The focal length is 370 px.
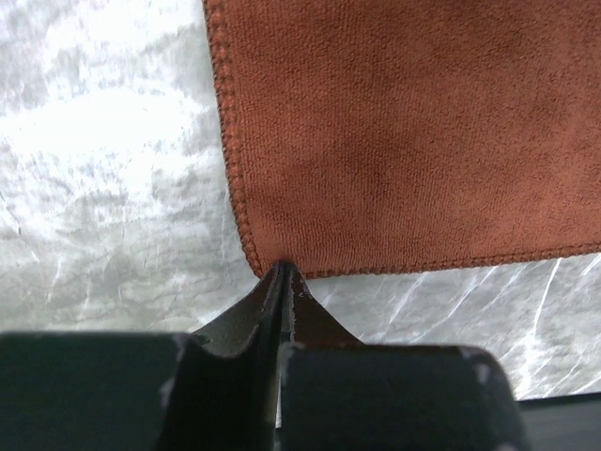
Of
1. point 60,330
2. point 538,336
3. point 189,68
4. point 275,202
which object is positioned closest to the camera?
point 189,68

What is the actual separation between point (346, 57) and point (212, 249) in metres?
0.083

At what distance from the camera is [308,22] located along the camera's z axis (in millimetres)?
108

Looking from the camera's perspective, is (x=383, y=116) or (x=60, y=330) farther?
(x=60, y=330)

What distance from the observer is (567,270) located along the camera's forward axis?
6.92 inches

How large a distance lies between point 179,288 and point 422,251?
0.102m

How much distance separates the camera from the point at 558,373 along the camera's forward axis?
0.732 ft

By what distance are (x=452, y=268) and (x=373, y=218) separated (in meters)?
0.047

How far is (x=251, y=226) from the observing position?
0.138 metres

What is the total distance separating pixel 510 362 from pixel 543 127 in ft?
0.464

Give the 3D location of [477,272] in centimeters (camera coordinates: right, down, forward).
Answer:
(8.2, 2.1, 16.9)

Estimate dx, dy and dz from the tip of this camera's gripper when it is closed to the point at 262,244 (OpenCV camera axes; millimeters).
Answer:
(-8, -11, -7)

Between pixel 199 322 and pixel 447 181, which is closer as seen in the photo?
pixel 447 181

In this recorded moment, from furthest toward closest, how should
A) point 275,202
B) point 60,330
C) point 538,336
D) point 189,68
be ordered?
1. point 538,336
2. point 60,330
3. point 275,202
4. point 189,68

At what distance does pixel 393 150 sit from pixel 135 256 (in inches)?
4.11

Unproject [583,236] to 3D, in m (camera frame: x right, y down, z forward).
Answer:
(0.125, 0.004, 0.160)

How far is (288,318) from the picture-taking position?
0.093 m

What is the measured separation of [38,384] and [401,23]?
0.122 metres

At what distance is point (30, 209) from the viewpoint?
12.5 centimetres

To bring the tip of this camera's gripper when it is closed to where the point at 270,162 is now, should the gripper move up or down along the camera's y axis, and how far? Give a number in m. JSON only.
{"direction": "up", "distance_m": 0.041}

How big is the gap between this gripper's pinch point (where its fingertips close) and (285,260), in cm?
0.5

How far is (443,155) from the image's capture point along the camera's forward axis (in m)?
0.135

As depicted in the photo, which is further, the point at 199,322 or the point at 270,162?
the point at 199,322

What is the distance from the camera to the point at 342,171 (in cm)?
13.3

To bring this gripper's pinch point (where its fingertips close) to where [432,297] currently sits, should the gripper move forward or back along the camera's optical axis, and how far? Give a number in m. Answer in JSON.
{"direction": "forward", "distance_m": 0.024}

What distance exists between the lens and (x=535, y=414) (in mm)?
239

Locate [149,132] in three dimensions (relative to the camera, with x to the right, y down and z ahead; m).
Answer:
(-0.048, -0.030, 0.117)
